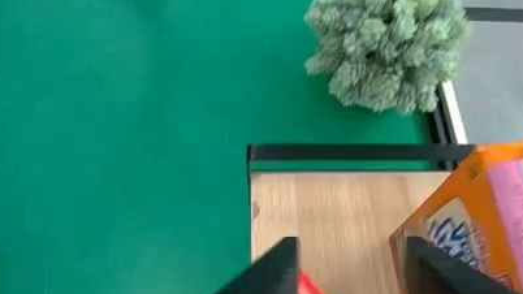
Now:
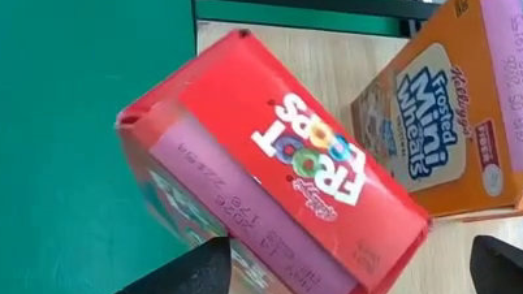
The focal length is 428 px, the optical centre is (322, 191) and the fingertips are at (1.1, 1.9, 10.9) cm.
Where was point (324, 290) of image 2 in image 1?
out of view
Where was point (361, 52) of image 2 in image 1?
[396, 191]
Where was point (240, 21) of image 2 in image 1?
[288, 170]
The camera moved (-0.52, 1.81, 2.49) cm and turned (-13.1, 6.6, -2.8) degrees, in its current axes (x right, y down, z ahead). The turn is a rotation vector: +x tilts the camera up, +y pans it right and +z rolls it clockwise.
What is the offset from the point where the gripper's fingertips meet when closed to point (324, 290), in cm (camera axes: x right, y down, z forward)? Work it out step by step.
In image 1: out of view, so can't triangulate
Depth by eye ≈ 10.1 cm
Right of the camera = (x - centre x) * depth / focal length = (324 - 322) * 10.1 / 428 = 0.0 cm
Down from the camera = (y - centre y) * depth / focal length = (290 - 191) * 10.1 / 428 = 2.3 cm
Offset = (right, down, depth) - fingertips = (0.0, 2.3, 10.1) - (1.1, 1.9, 10.9) = (-1.1, 0.4, -0.8) cm
Would the fingertips close on that exact spot? yes
